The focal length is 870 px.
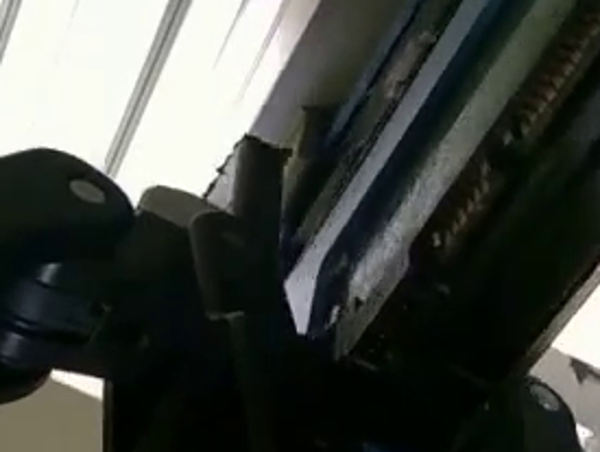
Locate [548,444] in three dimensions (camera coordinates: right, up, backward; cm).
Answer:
(3.2, -2.9, -11.1)

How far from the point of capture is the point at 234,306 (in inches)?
4.01

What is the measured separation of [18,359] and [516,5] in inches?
2.82

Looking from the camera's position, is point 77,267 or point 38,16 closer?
point 77,267

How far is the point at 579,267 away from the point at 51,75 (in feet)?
0.602

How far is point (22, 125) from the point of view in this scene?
250mm

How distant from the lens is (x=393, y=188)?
117 millimetres

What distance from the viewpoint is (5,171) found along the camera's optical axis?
103mm

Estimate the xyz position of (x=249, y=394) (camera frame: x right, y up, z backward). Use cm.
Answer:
(-0.5, -1.7, -8.9)

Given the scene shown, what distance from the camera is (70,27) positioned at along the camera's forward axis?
23.6 cm

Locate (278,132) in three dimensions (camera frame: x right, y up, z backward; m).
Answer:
(-0.006, 0.025, -0.239)

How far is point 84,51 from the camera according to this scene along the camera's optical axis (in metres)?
0.239

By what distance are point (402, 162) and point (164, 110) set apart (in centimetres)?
13.9

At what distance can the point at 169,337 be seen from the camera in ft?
0.342

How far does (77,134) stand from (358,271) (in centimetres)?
15.5

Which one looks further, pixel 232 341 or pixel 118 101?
pixel 118 101

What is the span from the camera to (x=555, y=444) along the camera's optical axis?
112 mm

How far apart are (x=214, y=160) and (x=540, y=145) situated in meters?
0.163

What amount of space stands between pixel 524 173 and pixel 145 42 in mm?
162

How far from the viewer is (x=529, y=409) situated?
0.116m

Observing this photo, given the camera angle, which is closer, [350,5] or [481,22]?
[481,22]
